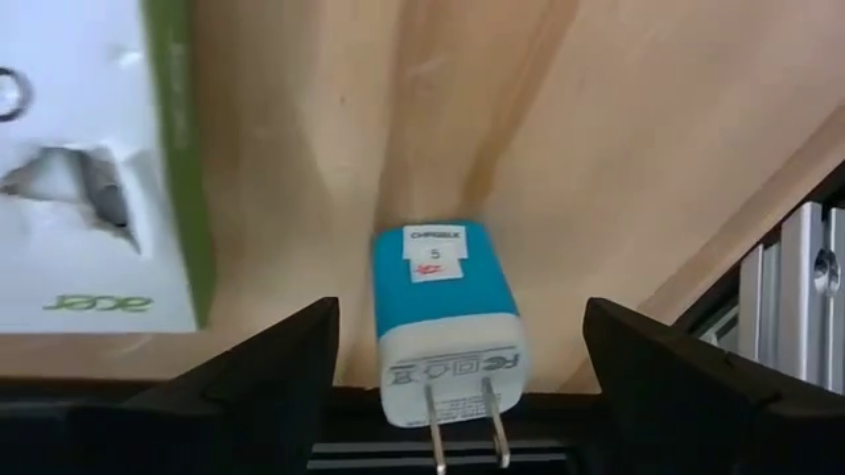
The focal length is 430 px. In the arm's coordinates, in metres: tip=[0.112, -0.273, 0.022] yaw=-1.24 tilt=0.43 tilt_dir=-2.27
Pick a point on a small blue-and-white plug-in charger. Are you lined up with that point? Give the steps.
Small blue-and-white plug-in charger: at (444, 319)
Going straight down, the gripper lands at: (465, 316)
Gap right in the image: about -0.009 m
Gap up in the image: about 0.019 m
Image right, in the arm's axes = (cos(yaw), sin(yaw)) = (cos(-1.24), sin(-1.24)) = (0.325, -0.946)
Image up, in the arm's axes = (-sin(yaw), cos(yaw)) = (0.946, 0.325)
Move = gap right * image right + gap up * image up = -0.009 * (0.325, -0.946) + 0.019 * (0.946, 0.325) = (0.015, 0.015) m
New position = tip + move = (0.112, -0.273) + (0.015, 0.015) = (0.127, -0.258) m
Length of the move = sqrt(0.015^2 + 0.015^2) = 0.021 m
Lined up (within 0.02 m)? 0.021 >= 0.02, so no
